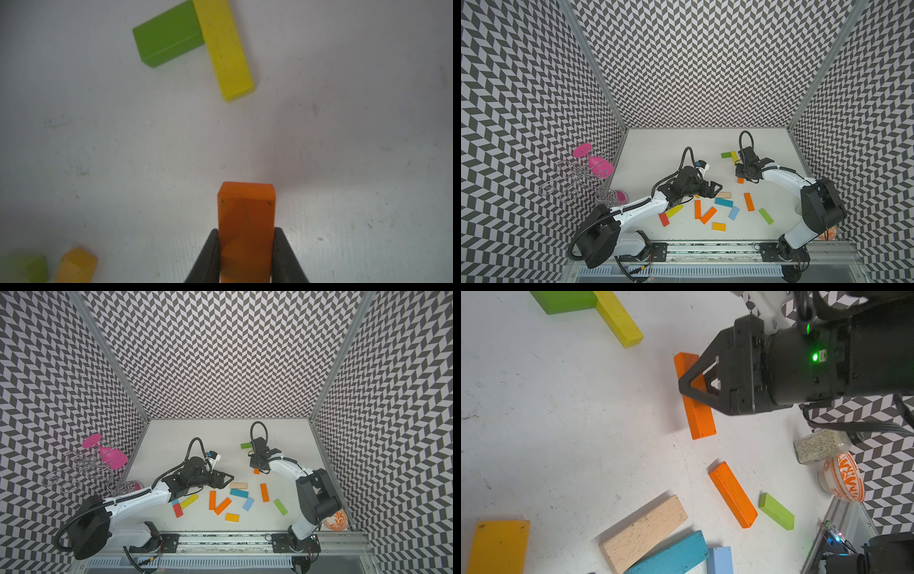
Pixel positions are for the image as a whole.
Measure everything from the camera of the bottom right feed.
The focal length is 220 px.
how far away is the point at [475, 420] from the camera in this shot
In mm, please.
180
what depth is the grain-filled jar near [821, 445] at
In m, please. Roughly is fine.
0.43
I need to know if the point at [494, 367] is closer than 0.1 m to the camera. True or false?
False.
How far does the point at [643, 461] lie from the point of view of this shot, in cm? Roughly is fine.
25
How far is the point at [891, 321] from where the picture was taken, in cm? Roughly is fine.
13
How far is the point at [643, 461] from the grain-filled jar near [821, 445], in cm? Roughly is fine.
35
